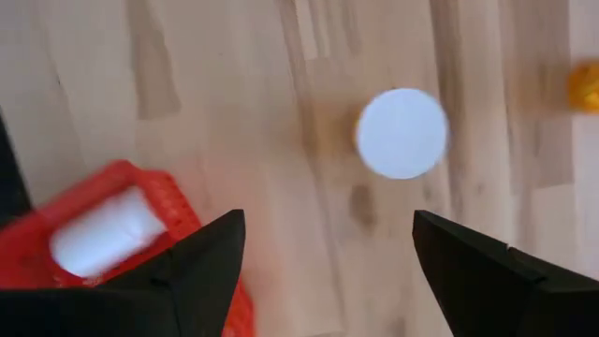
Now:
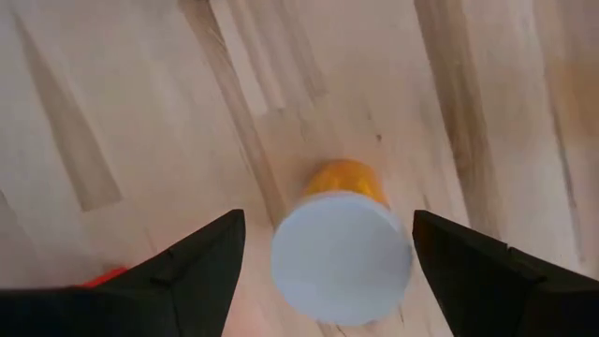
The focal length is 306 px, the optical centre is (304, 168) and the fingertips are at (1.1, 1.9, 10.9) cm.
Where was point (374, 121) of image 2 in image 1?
[392, 75]
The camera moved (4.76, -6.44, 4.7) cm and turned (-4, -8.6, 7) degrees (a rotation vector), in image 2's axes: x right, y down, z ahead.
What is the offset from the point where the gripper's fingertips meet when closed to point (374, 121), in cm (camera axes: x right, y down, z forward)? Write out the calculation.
Same point in image 1: (392, 75)
Lens distortion: small
With the camera's turn undone = (392, 75) rotated by (4, 8.6, -7) degrees = (433, 31)
Disparity in y = 31 − 121 = -90 px
Pixels from centre = 31 − 168 = -137 px
Depth = (focal length × move down − pixels from centre × move ahead) / disparity = (306 × (-6.44) − (-137) × 4.7) / (-90) = (-1970.64 − (-643.9)) / (-90) = -1326.74 / (-90) = 14.7 cm
Right of the camera = (x − centre x) × depth / focal length = (374 − 304) × 14.7 / 306 = 3.4 cm
Down from the camera = (y − centre y) × depth / focal length = (121 − 168) × 14.7 / 306 = -2.3 cm
Offset = (right, down, depth) − fingertips = (3.4, -2.3, 14.7) − (1.1, 1.9, 10.9) = (2.3, -4.2, 3.8) cm
Between the fingers? no
